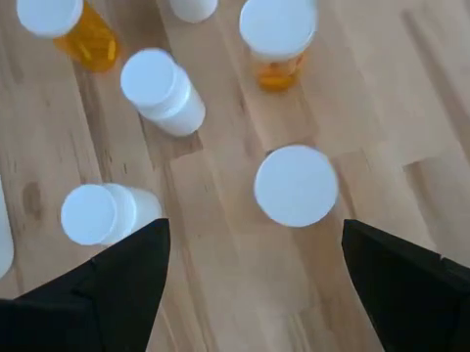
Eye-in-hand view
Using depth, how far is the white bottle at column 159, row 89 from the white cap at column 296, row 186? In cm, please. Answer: 9.7 centimeters
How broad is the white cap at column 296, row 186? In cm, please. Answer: 4.4 centimeters
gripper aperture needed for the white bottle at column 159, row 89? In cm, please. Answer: 3.7 centimeters
